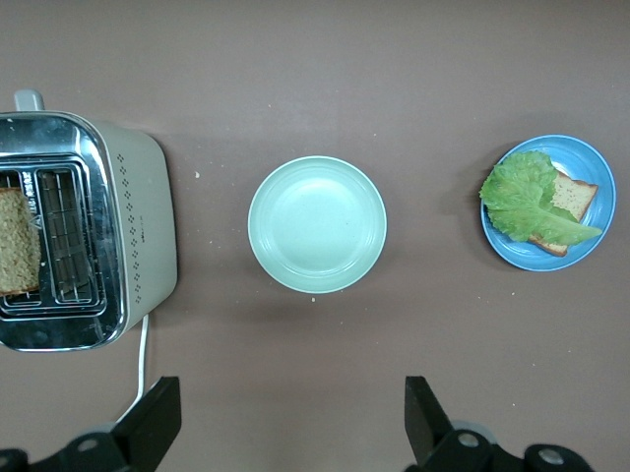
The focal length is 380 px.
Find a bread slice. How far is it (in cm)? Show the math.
Pixel: (21, 253)
Edge pixels: (20, 189), (20, 293)
Size in pixels = 293 − 189 = 104 px
Actual size ≈ 10.7 cm
Depth = focal length × actual size / size in pixels = 380 × 10.7 / 104 = 39.1 cm
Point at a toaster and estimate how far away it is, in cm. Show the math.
Pixel: (93, 177)
Edge pixels: (88, 121), (88, 348)
Size in pixels = 348 − 121 = 227 px
Actual size ≈ 23.8 cm
Depth = focal length × actual size / size in pixels = 380 × 23.8 / 227 = 39.8 cm
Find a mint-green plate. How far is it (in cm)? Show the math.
Pixel: (318, 220)
Edge pixels: (248, 224), (386, 224)
Size in pixels = 386 − 248 = 138 px
Actual size ≈ 20.0 cm
Depth = focal length × actual size / size in pixels = 380 × 20.0 / 138 = 55.1 cm
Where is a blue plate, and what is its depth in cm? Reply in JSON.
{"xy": [576, 157], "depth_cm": 55.7}
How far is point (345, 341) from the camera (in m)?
0.604
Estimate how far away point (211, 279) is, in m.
0.584
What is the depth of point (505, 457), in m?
0.103
